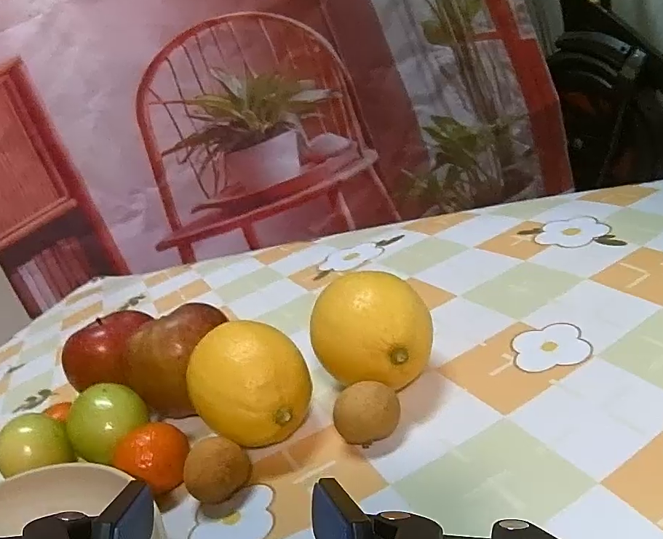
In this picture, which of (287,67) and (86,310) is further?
(287,67)

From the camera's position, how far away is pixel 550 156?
121.6 cm

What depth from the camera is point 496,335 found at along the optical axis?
271 millimetres

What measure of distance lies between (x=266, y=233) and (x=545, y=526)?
917 millimetres

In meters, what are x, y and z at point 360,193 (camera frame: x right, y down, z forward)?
(0.060, -0.152, 1.086)

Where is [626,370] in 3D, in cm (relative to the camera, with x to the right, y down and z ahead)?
(13.0, 3.7, 20.8)

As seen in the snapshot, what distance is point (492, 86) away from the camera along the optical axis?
44.53 inches

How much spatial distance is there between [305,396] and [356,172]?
878 millimetres

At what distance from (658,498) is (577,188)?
1.301 meters

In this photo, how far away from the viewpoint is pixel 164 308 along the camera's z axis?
0.500 metres

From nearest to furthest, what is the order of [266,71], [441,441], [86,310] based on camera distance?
1. [441,441]
2. [86,310]
3. [266,71]

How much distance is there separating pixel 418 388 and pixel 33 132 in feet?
2.833

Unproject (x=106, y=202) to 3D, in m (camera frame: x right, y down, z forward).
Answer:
(-0.395, -0.130, 0.914)

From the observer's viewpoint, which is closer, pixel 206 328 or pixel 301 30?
pixel 206 328

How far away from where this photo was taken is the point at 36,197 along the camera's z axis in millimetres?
861

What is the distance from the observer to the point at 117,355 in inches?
11.92

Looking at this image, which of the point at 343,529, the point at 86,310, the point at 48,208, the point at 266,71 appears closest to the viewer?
the point at 343,529

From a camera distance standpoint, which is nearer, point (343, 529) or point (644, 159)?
point (343, 529)

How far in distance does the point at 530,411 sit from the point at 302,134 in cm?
87.8

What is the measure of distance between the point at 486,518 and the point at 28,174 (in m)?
0.934

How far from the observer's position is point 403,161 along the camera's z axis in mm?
1104

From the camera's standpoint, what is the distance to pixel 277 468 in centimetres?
22.7

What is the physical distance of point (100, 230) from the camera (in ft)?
3.009
